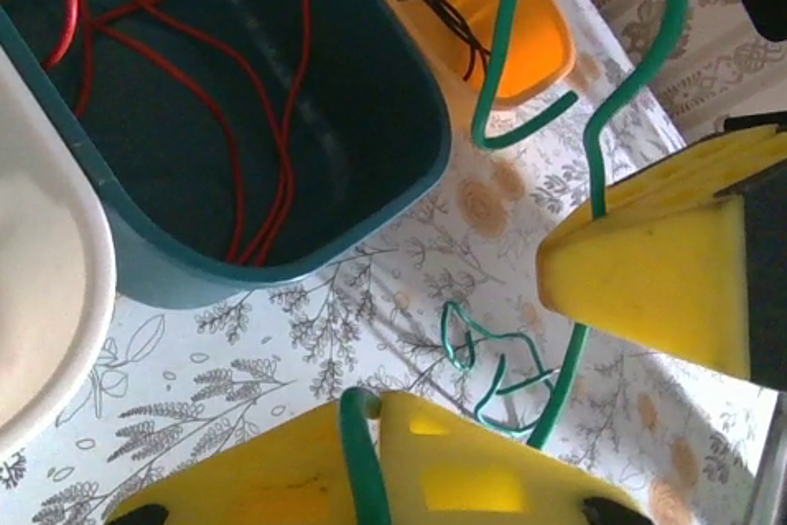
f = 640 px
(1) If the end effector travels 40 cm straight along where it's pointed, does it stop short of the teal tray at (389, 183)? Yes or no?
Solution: No
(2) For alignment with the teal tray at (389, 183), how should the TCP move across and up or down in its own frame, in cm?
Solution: 1.0 right and 4.5 down
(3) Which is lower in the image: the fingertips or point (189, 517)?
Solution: Point (189, 517)
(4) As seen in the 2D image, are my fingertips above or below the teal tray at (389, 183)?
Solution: Below
